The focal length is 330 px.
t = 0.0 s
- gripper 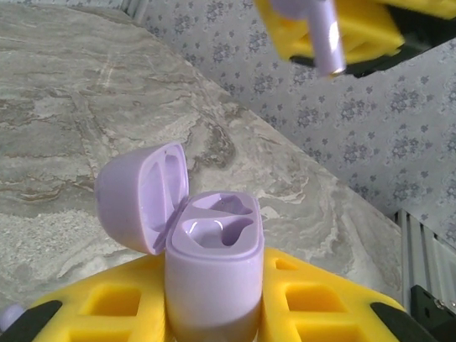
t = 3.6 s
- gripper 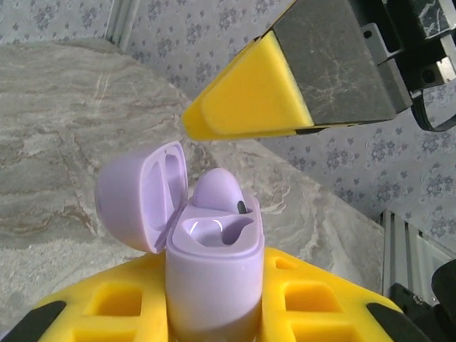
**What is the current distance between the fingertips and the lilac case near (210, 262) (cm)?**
about 3.5 centimeters

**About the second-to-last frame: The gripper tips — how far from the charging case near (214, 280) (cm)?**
about 3.4 centimeters

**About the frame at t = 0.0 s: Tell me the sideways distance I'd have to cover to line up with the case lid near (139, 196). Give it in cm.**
1.5 centimeters to the left

